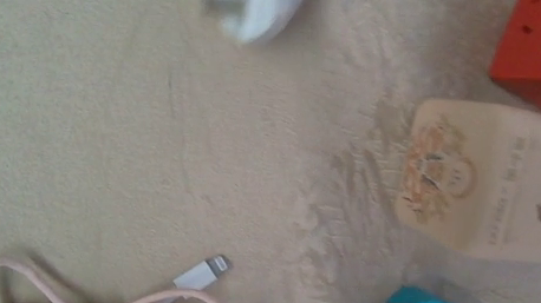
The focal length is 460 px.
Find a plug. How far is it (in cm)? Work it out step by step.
Position in the image: (500, 179)
Edge pixels: (483, 257), (516, 109)
Apparent size = √((516 − 483)² + (257 − 109)²) = 152 px
True size ≈ 5.4 cm
Distance = focal length × true size / apparent size = 460 × 5.4 / 152 = 16.3 cm
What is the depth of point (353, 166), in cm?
20.1
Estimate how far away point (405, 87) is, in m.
0.200
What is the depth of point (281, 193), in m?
0.192
